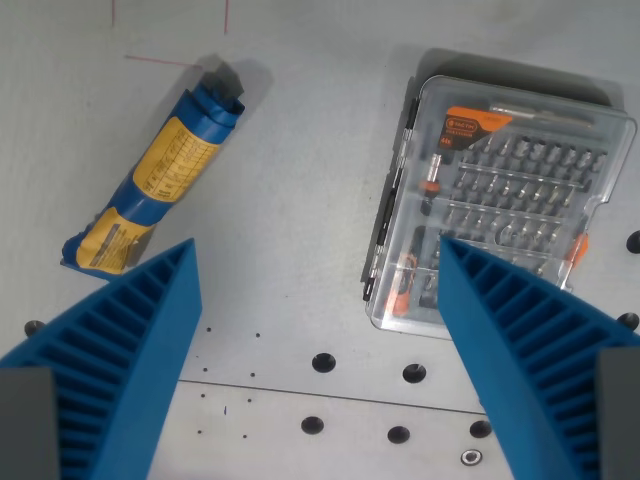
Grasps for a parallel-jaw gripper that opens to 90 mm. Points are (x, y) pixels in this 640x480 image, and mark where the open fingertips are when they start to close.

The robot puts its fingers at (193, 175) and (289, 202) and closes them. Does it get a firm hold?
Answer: No

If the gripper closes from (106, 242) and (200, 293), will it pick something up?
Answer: No

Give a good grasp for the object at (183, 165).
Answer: [[117, 156], [191, 206]]

